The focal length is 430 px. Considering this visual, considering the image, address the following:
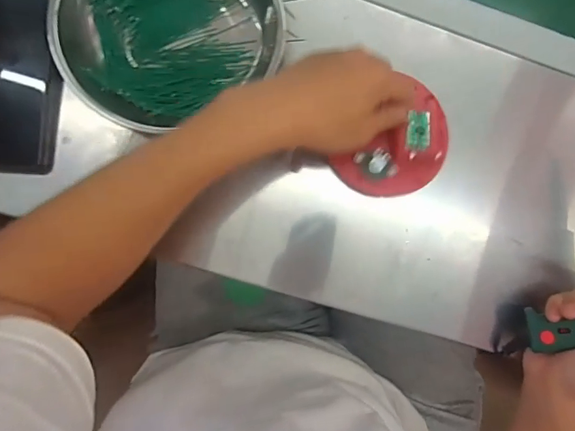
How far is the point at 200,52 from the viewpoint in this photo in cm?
41.7

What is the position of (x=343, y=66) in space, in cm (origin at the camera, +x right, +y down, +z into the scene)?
(4.5, -11.4, 31.9)

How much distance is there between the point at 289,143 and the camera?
0.332 metres

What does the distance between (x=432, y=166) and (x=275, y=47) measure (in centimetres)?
18.1

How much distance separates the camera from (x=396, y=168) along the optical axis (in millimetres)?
388

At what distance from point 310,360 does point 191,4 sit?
1.216 ft

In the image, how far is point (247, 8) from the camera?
41.3cm

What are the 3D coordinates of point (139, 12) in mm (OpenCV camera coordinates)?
(-130, -186, 411)

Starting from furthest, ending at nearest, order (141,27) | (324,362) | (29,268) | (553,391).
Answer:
1. (324,362)
2. (141,27)
3. (553,391)
4. (29,268)

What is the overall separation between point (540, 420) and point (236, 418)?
0.884ft

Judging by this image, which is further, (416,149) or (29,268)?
(416,149)

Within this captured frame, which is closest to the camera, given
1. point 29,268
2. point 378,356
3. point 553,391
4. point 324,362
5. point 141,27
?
point 29,268

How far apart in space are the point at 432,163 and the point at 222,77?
0.214 meters

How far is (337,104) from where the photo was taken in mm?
318

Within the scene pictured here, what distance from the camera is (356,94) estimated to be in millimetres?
316

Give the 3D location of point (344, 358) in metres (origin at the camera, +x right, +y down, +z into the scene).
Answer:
(0.069, 0.161, 0.489)

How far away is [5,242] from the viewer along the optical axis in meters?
0.302

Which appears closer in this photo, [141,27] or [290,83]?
[290,83]

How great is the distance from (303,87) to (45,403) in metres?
0.245

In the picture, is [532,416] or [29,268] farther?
[532,416]

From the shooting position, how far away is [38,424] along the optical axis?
23.2 centimetres

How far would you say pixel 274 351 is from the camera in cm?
45.6

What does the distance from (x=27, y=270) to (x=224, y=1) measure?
0.923ft
